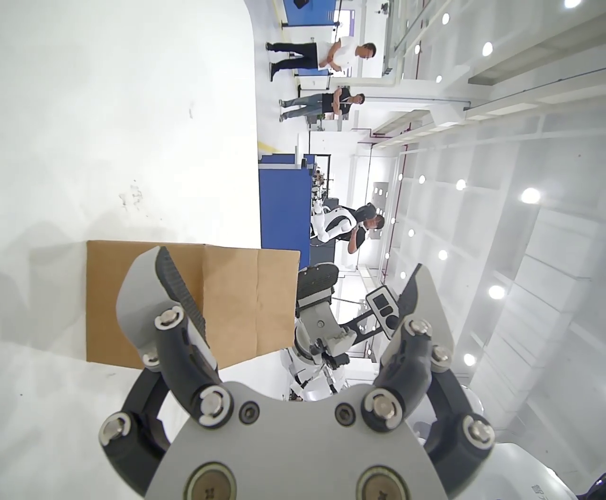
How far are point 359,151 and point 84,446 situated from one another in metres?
7.359

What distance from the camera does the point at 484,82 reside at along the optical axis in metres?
4.083

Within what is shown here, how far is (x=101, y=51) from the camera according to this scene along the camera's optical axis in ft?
0.439

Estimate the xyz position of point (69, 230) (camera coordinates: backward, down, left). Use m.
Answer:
(-0.127, -0.015, 0.134)

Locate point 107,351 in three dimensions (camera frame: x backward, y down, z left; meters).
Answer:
(-0.139, 0.061, 0.120)

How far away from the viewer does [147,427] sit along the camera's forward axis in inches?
2.64

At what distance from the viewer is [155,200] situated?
7.97 inches

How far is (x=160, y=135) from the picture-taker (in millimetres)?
202

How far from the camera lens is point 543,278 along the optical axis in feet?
11.529

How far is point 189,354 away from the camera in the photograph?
0.218ft

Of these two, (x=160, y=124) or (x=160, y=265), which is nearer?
(x=160, y=265)

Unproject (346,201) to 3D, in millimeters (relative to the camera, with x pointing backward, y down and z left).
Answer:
(-6798, -1631, -1561)

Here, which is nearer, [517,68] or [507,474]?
[507,474]

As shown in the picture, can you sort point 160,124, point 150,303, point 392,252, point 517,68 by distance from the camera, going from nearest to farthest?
point 150,303 → point 160,124 → point 517,68 → point 392,252

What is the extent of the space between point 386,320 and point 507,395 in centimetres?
602.7

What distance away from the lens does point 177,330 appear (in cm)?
7.0

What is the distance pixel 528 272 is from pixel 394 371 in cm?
552.6

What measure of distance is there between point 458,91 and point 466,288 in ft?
13.609

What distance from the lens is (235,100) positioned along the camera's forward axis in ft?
1.228

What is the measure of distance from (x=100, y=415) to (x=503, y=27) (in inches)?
240.40

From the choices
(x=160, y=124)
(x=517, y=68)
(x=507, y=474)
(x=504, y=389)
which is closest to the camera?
(x=160, y=124)

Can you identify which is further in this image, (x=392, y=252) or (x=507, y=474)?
(x=392, y=252)

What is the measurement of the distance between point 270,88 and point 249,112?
3.752 m
